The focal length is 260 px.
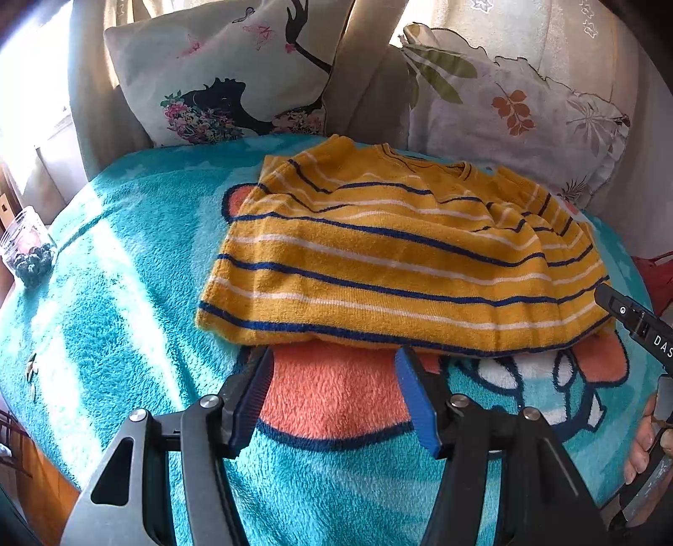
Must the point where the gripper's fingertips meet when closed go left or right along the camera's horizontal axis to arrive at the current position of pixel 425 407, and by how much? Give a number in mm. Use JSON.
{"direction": "right", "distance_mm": 31}

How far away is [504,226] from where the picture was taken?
0.210 meters

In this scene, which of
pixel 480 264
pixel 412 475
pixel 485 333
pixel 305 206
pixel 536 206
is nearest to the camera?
pixel 412 475

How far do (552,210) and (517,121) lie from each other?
0.162m

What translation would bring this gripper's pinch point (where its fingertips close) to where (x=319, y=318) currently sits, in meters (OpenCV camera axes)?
(-0.008, -0.013, 0.019)

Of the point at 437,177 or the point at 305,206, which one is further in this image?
the point at 437,177

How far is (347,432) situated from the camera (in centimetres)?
13.0

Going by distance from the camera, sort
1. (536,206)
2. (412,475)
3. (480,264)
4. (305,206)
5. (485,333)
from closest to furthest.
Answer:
(412,475)
(485,333)
(480,264)
(305,206)
(536,206)

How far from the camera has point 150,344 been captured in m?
0.153

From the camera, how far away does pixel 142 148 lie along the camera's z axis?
39.1 centimetres

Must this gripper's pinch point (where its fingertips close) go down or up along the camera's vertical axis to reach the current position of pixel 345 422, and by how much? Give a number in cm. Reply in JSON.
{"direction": "down", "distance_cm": 4.7}

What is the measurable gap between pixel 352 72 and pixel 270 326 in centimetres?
39.4

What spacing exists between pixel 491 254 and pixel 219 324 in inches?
8.29

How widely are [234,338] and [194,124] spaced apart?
1.160ft

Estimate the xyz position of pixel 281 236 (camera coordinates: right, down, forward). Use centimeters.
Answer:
(-3.7, -3.2, 17.6)

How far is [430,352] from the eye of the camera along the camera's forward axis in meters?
0.158

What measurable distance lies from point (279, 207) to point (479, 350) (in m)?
0.185

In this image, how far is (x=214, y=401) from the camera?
0.232 feet

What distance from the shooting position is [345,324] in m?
0.151

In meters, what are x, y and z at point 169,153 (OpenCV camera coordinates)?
(-0.287, -0.223, 0.341)

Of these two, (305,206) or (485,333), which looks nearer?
(485,333)

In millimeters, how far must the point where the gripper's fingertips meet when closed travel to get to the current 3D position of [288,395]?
46

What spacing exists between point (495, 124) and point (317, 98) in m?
0.276

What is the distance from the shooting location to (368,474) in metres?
0.115

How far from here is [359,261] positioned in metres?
0.178

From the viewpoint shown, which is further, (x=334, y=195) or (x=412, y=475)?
(x=334, y=195)

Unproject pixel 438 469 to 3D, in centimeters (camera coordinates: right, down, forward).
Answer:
(6.3, 11.4, 11.7)
